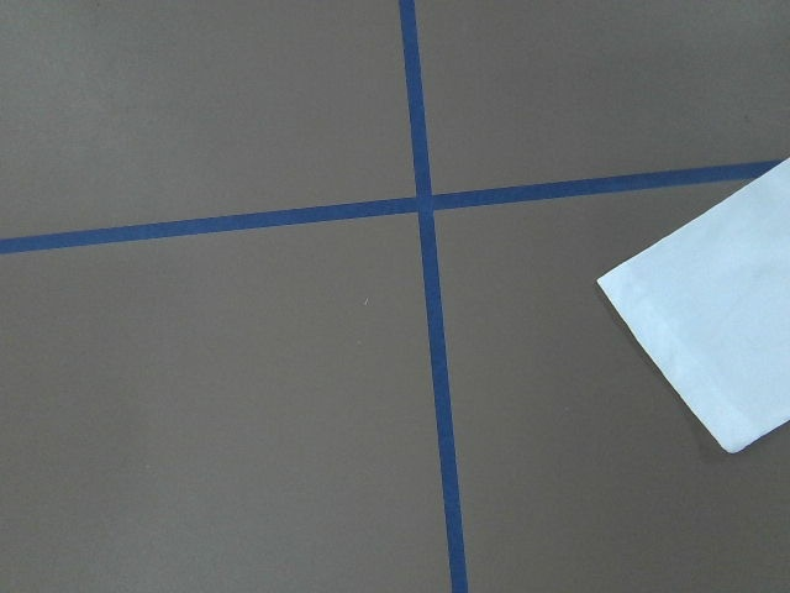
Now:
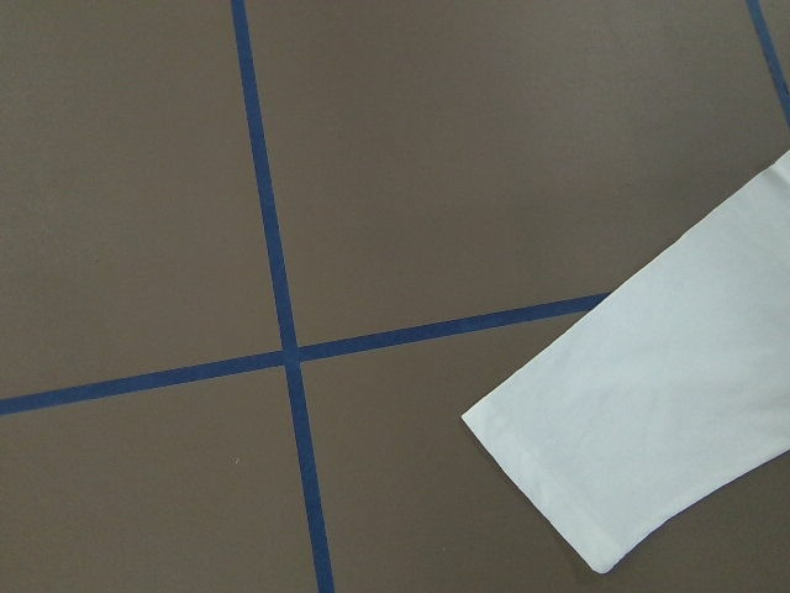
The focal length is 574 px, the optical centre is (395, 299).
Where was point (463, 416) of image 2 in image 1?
[599, 280]
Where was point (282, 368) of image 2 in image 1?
[415, 214]
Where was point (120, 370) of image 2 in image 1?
[258, 203]
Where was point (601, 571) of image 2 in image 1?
[731, 450]
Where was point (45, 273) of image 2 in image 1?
[190, 104]
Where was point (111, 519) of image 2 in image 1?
[247, 343]
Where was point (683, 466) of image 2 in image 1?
out of view
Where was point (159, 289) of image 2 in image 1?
[298, 127]
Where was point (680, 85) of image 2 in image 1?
out of view
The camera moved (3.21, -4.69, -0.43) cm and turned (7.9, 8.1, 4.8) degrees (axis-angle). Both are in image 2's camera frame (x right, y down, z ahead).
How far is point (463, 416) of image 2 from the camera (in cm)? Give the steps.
Match in image 1: (599, 280)
Lens distortion: small
Without the rotation = (599, 280) rotated by (-7.9, -8.1, -4.8) degrees = (513, 345)
Parallax in y = 345 - 416 = -71 px
Pixels from centre = 345 - 299 = 46 px
Depth = (focal length · move down - pixels from centre · move ahead) / parallax = (574 · (-4.69) - 46 · (-0.43)) / (-71) = (-2692.06 - (-19.78)) / (-71) = -2672.28 / (-71) = 37.6 cm
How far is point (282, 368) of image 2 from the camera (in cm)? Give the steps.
Match in image 1: (415, 214)
Lens distortion: small
Without the rotation = (415, 214) rotated by (-7.9, -8.1, -4.8) degrees = (330, 296)
Parallax in y = 296 - 368 = -72 px
Pixels from centre = 296 - 299 = -3 px
Depth = (focal length · move down - pixels from centre · move ahead) / parallax = (574 · (-4.69) - (-3) · (-0.43)) / (-72) = (-2692.06 - 1.29) / (-72) = -2693.35 / (-72) = 37.4 cm
